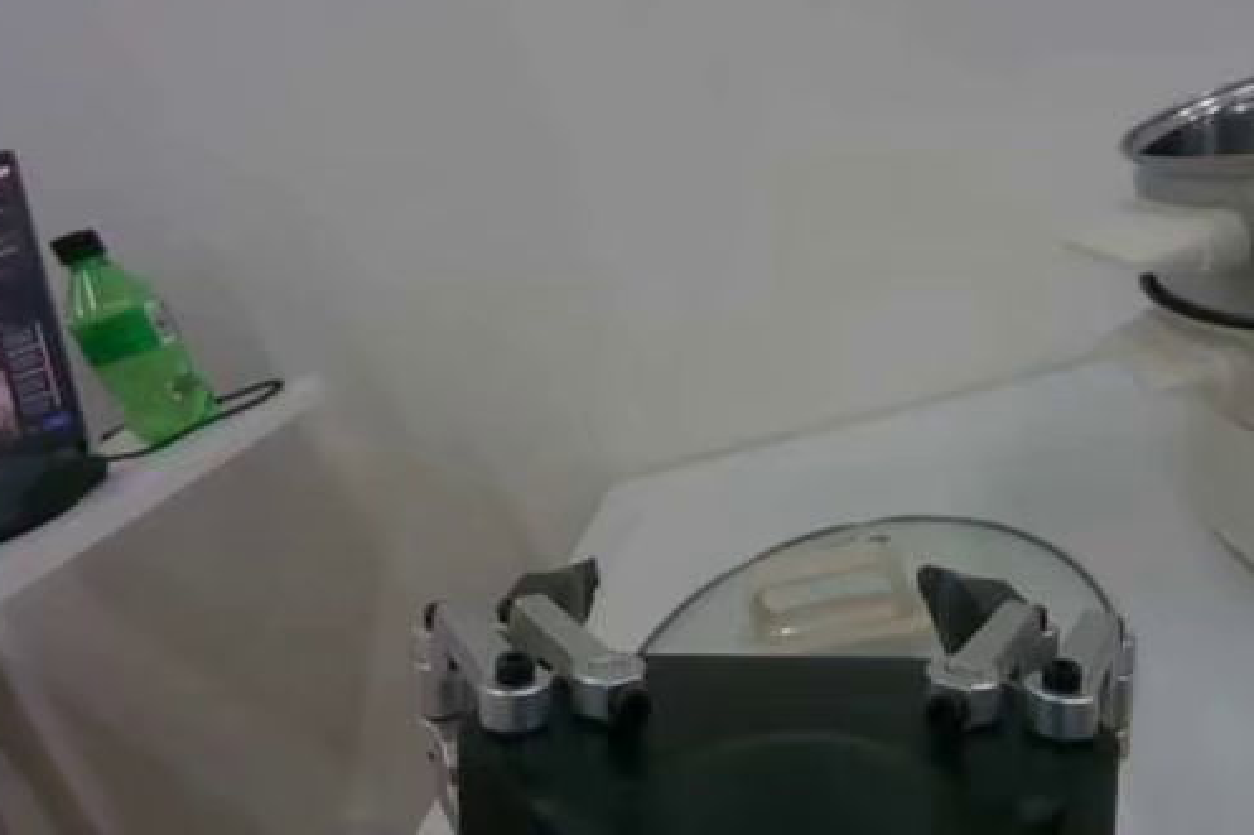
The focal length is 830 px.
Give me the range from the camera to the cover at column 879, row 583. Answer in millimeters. 436 mm
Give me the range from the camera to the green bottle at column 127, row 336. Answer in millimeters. 618 mm
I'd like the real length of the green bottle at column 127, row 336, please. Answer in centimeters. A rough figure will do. 17 cm
